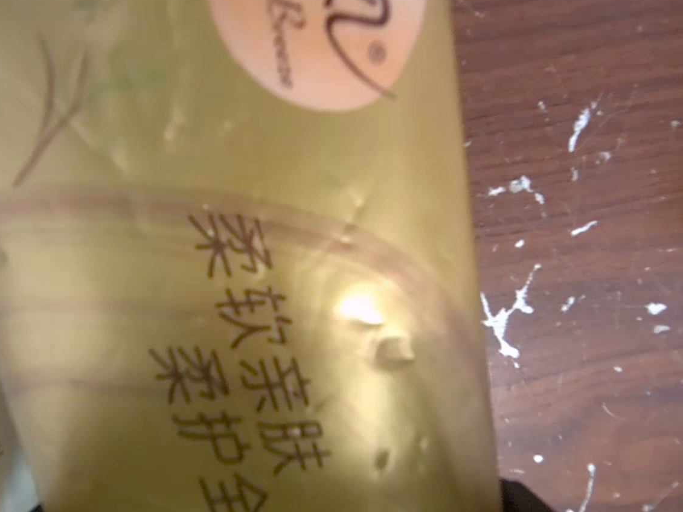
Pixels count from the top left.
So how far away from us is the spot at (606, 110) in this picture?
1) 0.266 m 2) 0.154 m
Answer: 2) 0.154 m
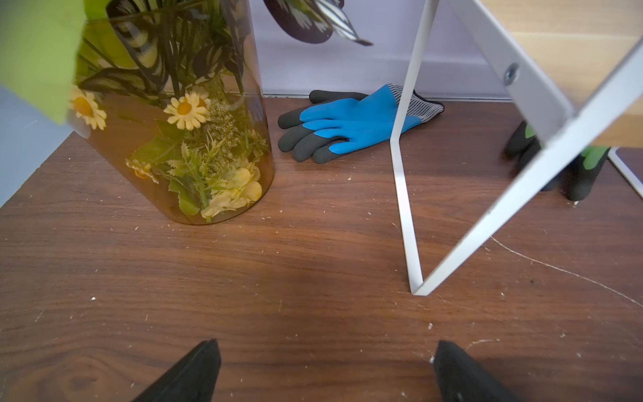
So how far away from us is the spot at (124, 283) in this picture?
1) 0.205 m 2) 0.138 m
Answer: 1) 0.205 m
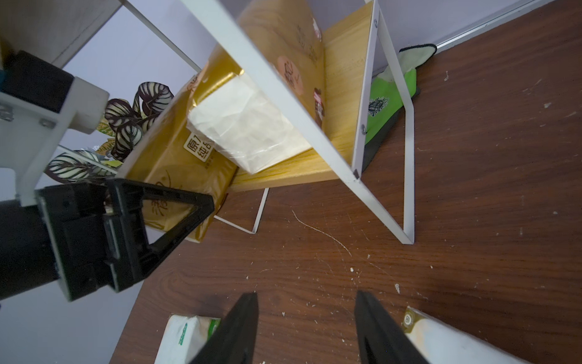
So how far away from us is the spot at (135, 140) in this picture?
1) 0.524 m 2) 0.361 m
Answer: 2) 0.361 m
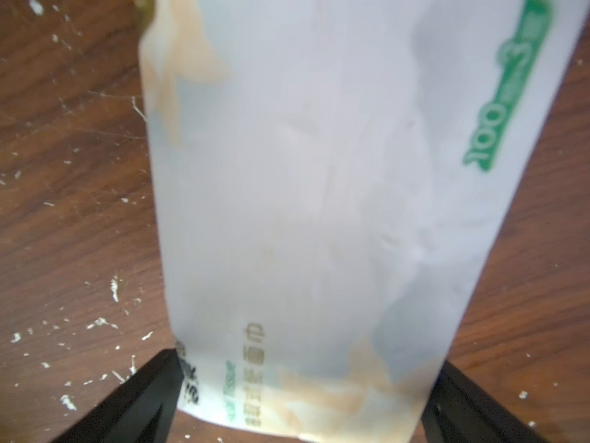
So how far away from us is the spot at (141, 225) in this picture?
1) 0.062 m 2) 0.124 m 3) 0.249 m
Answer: 2) 0.124 m
